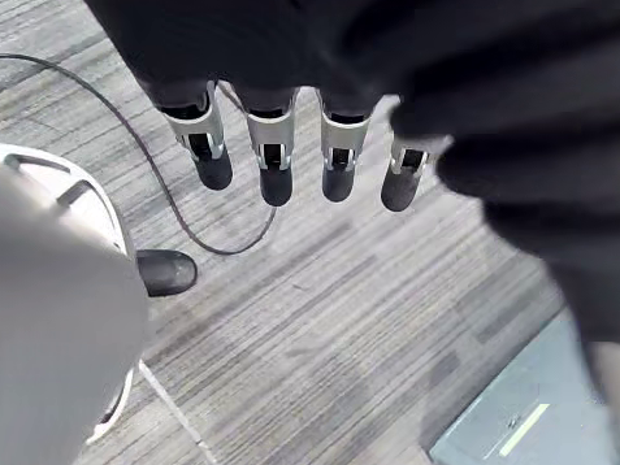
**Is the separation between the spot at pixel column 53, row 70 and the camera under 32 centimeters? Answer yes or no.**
No

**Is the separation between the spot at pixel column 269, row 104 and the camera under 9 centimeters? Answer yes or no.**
No

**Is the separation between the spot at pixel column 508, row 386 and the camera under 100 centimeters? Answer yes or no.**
Yes

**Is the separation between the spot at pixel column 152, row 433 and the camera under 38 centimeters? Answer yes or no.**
No

